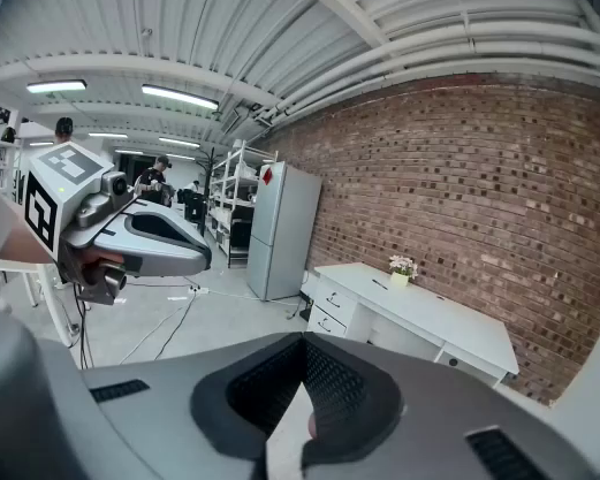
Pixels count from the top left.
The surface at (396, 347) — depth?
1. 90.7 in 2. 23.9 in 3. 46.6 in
3.
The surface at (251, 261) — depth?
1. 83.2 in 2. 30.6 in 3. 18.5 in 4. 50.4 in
1.
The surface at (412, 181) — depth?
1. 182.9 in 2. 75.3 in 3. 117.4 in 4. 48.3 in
4.
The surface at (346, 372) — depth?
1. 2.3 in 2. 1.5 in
1.
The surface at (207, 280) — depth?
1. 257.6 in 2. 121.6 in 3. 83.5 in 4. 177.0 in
3.
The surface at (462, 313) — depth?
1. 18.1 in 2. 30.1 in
2.
